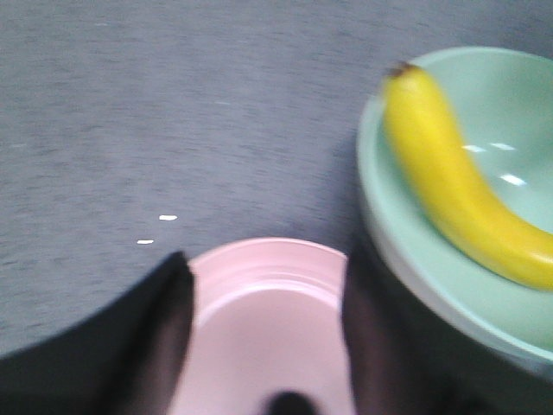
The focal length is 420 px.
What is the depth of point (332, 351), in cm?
27.6
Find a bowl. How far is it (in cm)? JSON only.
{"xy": [498, 88], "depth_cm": 30.8}
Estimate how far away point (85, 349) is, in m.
0.07
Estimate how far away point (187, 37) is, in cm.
41.1
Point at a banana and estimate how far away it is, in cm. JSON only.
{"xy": [458, 199], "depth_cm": 27.3}
